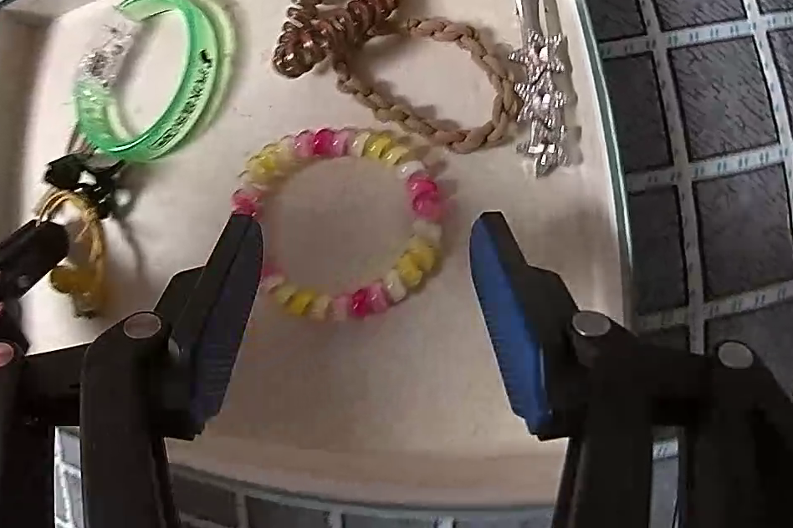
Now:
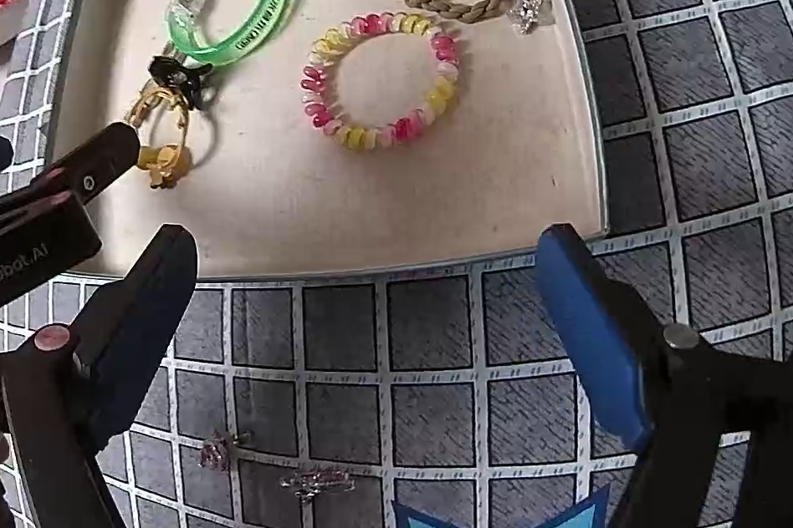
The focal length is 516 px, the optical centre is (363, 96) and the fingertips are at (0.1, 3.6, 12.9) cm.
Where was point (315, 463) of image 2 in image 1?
out of view
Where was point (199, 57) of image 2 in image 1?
[110, 151]
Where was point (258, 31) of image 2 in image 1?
[177, 128]
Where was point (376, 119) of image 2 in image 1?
[327, 282]
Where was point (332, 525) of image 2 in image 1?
out of view
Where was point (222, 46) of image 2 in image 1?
[135, 143]
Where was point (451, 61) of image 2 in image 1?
[431, 216]
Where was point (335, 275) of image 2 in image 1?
[281, 487]
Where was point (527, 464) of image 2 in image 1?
out of view
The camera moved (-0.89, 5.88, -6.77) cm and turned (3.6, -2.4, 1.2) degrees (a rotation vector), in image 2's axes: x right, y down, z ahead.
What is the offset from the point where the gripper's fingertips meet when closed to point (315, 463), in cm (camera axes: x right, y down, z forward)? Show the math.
In image 1: out of view, so can't triangulate
Estimated depth ≈ 18.2 cm
Right of the camera ≈ -2.1 cm
Down from the camera ≈ 15.9 cm
Offset = (right, down, depth) - fingertips = (-2.1, 15.9, 18.2) - (0.1, 3.6, 12.9) = (-2.2, 12.3, 5.3) cm
Between the fingers? no
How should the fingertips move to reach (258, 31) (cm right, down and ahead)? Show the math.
In image 1: (177, 128)
Lens distortion: small
Without the rotation = (177, 128) rotated by (-3.6, 2.4, -1.2) degrees = (201, 164)
Parallax in y = 164 - 31 = 133 px
Pixels from centre = 164 - 96 = 68 px
Depth = (focal length · move down - pixels from centre · move ahead) / parallax = (516 · 5.88 - 68 · (-6.77)) / 133 = (3034.08 - (-460.36)) / 133 = 3494.44 / 133 = 26.3 cm
Right of the camera ≈ -5.5 cm
Down from the camera ≈ -3.4 cm
Offset = (right, down, depth) - fingertips = (-5.5, -3.4, 26.3) - (0.1, 3.6, 12.9) = (-5.6, -7.0, 13.4) cm
Between the fingers? no
